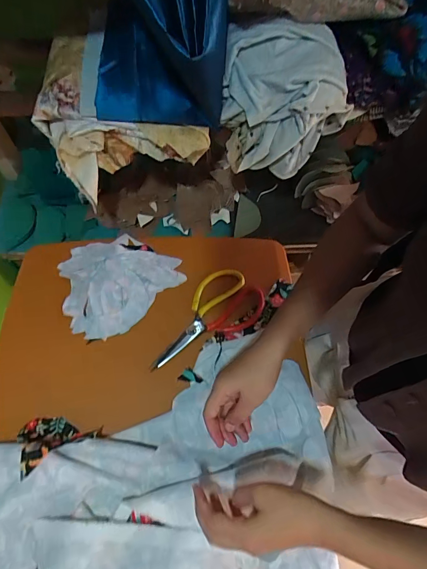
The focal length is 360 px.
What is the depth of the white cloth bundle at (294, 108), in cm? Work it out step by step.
Endpoints: (284, 18), (284, 179)
Real span ≈ 24.7 cm
Apparent span = 179 - 18 = 161 px
Depth = focal length · real span / apparent span = 360 · 24.7 / 161 = 55.2 cm
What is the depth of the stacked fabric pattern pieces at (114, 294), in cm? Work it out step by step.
Endpoints: (60, 276), (186, 276)
Real span ≈ 21.4 cm
Apparent span = 186 - 60 = 126 px
Depth = focal length · real span / apparent span = 360 · 21.4 / 126 = 61.1 cm
